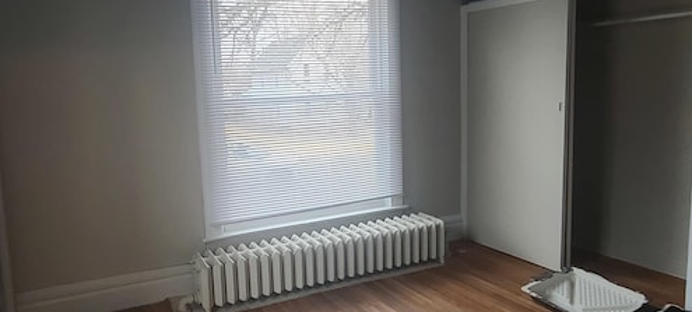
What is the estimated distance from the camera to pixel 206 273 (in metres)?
2.85

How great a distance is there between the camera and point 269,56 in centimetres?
317

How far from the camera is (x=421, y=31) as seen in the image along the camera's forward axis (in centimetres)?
380

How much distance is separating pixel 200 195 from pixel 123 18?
3.75 ft

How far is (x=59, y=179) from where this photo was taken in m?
2.75

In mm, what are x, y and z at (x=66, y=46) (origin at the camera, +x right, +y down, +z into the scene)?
(-1556, -606, 2682)

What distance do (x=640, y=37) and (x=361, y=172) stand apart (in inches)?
80.8

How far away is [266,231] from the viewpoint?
3.34 meters

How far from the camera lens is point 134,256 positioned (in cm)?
299

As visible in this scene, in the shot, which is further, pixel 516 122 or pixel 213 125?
pixel 516 122

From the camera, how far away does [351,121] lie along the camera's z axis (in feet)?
11.6

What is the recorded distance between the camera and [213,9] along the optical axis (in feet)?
9.82

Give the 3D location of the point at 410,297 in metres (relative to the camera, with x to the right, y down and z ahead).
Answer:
(0.39, 0.87, 3.17)

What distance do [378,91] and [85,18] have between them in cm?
194

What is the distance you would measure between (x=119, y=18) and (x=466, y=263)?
2.83m

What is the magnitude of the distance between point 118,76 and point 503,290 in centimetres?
268

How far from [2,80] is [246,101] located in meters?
1.34

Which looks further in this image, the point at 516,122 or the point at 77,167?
the point at 516,122

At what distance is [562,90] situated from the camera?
331 centimetres

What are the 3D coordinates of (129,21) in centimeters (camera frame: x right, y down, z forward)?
(-125, -78, 281)

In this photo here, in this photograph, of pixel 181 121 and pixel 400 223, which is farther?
pixel 400 223
